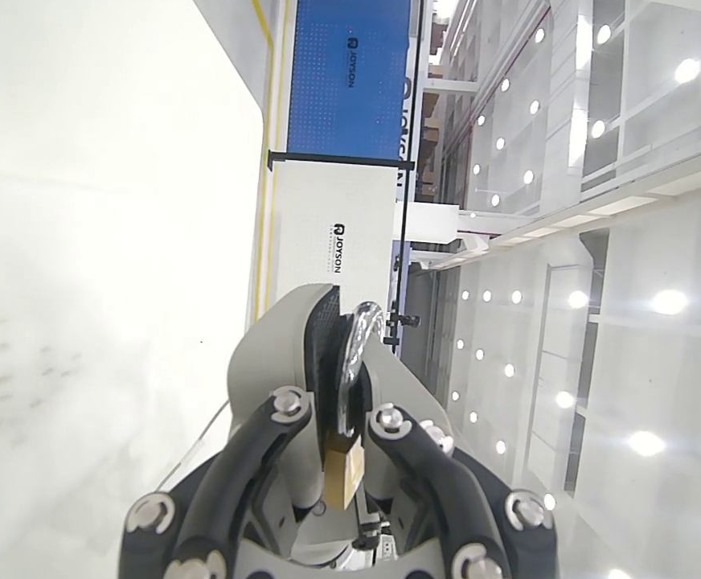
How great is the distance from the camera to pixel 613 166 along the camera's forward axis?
13.154ft

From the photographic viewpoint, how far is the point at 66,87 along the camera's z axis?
216 mm

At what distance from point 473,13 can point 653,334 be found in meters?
4.864

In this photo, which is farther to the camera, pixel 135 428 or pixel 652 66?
pixel 652 66

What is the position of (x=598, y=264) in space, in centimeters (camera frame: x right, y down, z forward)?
(286.1, -28.6, 440.6)

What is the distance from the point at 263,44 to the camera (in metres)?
2.550

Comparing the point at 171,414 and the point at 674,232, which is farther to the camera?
the point at 674,232

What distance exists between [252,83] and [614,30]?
12.863 feet

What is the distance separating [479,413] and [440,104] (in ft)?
16.351

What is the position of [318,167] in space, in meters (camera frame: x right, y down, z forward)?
(-0.234, -0.897, 2.925)

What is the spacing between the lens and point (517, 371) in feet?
17.470

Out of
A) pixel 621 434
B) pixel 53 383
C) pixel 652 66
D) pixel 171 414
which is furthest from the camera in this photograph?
pixel 621 434

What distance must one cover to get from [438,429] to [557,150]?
17.699 feet

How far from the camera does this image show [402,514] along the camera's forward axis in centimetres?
8.4

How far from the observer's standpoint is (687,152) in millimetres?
3262

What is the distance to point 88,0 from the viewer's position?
8.80 inches

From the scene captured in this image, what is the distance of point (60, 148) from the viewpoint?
217 mm

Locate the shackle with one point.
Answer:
[366, 325]
